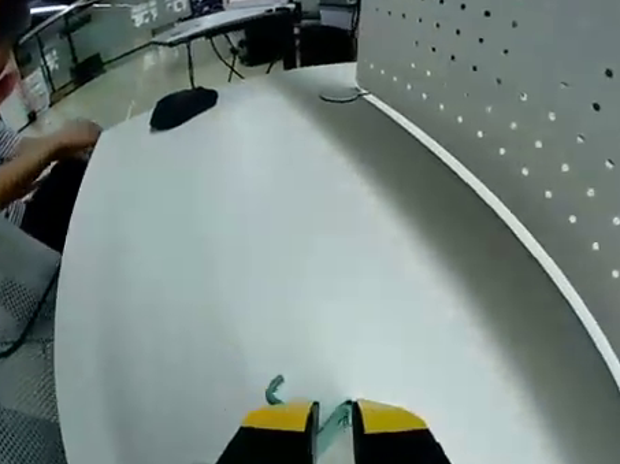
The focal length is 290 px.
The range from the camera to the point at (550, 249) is 16 cm.
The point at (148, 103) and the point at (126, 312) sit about 324 cm from each other.
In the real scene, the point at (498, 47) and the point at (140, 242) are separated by 31 cm, point to point.
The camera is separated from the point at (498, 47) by 15 cm.
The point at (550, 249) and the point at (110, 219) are 37 cm apart.
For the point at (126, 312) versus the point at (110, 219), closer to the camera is the point at (126, 312).
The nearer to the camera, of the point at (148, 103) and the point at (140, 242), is the point at (140, 242).
